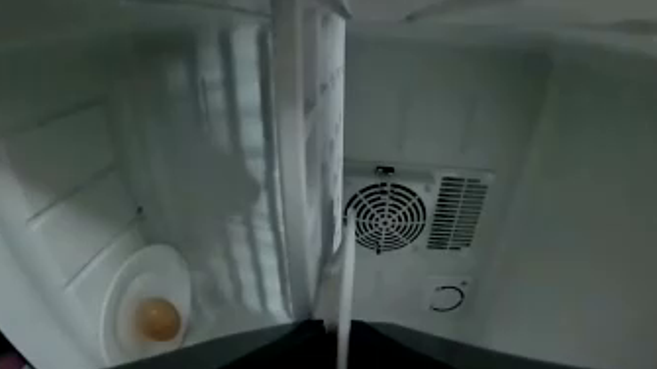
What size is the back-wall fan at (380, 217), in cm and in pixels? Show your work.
Real span: about 6.8 cm
Opposite edges: (356, 224), (425, 206)
Span in the image = sqrt((425 - 356)^2 + (224 - 206)^2) = 71 px
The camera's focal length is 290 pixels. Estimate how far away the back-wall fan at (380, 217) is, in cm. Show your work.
Distance from the camera = focal length * real span / span in the image = 290 * 6.8 / 71 = 27.8 cm
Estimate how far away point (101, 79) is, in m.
0.206
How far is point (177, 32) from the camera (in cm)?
21.6
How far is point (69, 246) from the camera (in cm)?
18.4
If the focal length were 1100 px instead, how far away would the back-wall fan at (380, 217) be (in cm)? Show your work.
Distance from the camera = focal length * real span / span in the image = 1100 * 6.8 / 71 = 105.4 cm
